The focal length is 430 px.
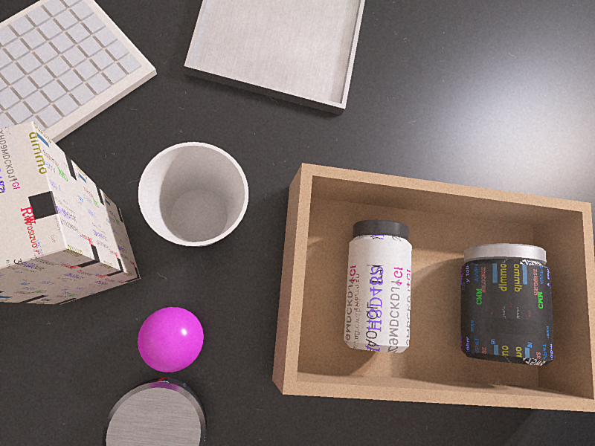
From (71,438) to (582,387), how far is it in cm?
47.5

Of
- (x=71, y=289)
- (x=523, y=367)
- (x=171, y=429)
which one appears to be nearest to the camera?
(x=71, y=289)

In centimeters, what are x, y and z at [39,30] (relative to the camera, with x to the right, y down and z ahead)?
(-26.3, -19.7, 44.0)

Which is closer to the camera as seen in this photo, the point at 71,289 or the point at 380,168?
the point at 71,289

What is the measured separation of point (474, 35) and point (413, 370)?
0.418m

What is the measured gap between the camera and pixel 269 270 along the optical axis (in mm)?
445

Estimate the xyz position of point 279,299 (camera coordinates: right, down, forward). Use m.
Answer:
(-0.019, 0.079, 0.441)

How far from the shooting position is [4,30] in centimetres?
43.1

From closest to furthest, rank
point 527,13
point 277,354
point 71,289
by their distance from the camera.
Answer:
point 71,289, point 277,354, point 527,13

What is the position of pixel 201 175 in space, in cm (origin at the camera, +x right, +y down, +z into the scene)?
(-9.3, -4.6, 41.5)

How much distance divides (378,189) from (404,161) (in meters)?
0.096

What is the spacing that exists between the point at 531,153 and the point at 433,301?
22.9 centimetres

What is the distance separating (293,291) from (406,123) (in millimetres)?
259

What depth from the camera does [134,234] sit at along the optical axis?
42.9 centimetres

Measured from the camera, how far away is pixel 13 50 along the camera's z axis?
16.87 inches

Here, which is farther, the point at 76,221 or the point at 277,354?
the point at 277,354

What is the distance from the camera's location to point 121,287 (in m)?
0.418

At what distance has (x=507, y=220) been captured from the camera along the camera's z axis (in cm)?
49.2

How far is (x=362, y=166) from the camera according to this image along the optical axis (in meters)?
0.486

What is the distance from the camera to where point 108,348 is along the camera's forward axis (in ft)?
1.328

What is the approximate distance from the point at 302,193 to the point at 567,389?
0.328 meters

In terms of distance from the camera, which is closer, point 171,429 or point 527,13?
point 171,429

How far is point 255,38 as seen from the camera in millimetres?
492
